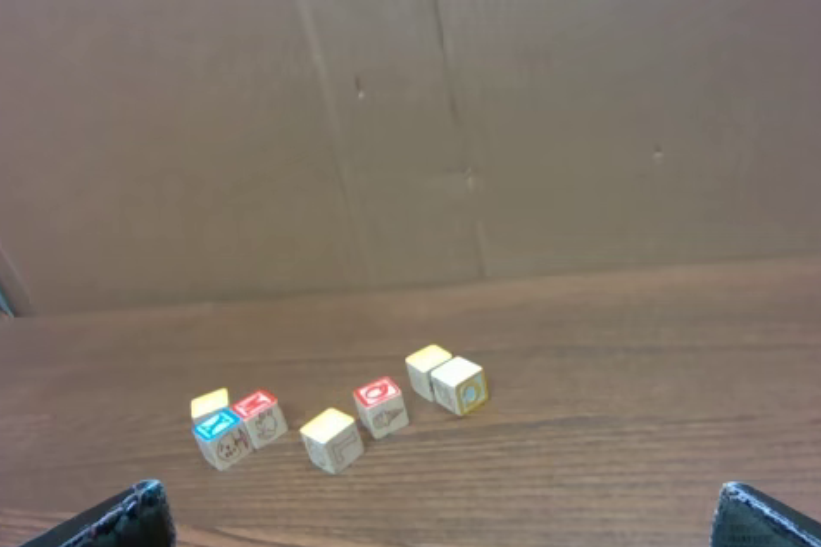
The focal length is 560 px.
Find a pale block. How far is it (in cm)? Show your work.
Position in the image: (330, 432)
Edges: (315, 417), (349, 462)
Size in the image = sqrt((349 - 315)^2 + (462 - 417)^2) = 56 px
Physical size: about 4.0 cm
Distance = focal length * physical size / size in the image = 560 * 4.0 / 56 = 40.0 cm
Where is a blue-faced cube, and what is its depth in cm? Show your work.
Position in the image: (219, 430)
Edges: (208, 416), (237, 461)
Size in the image = sqrt((237 - 208)^2 + (461 - 416)^2) = 54 px
Physical size: about 4.2 cm
Distance = focal length * physical size / size in the image = 560 * 4.2 / 54 = 43.6 cm
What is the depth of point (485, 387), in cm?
42.8
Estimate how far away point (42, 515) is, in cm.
42.0
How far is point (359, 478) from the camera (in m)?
0.38
